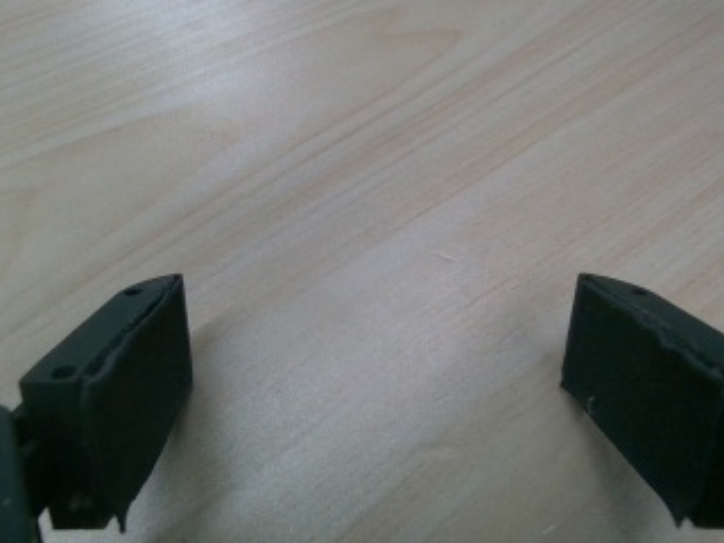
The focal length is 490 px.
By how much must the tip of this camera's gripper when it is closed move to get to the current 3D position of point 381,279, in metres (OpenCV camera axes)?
(0.002, -0.006, 0.002)

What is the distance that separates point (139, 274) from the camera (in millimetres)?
112

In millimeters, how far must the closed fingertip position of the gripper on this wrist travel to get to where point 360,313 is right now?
4

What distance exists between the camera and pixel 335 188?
0.418 ft

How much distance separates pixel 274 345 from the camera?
10.6 centimetres

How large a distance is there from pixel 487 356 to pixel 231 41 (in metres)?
0.12

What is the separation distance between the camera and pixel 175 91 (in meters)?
0.14

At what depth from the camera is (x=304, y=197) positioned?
0.12 meters

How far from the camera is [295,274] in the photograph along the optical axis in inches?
4.51

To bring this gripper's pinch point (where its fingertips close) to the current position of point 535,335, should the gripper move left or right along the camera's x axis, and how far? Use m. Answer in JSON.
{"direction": "right", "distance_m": 0.036}

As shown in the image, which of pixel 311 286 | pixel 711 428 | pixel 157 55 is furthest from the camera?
pixel 157 55

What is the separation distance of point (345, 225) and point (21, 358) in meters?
0.08

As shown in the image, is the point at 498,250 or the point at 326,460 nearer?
the point at 326,460

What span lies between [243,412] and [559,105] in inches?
4.83

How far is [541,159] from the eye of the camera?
0.14 meters

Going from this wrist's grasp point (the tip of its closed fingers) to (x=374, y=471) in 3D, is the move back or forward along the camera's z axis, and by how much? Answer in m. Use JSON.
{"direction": "back", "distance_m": 0.019}

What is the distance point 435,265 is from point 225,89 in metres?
0.08

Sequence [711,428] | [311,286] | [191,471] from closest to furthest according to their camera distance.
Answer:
[711,428] → [191,471] → [311,286]

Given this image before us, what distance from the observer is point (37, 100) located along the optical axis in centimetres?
13.7

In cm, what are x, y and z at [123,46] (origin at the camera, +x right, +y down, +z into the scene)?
(-7.5, -7.1, 15.0)

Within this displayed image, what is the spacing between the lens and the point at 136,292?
8.0cm

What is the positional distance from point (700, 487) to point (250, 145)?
4.64 inches

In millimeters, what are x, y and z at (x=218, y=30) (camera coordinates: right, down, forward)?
(-47, -78, 156)

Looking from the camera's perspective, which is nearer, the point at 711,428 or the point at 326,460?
the point at 711,428

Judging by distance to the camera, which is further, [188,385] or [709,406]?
[188,385]

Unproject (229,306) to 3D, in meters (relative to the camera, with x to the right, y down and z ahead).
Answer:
(-0.030, 0.008, 0.110)
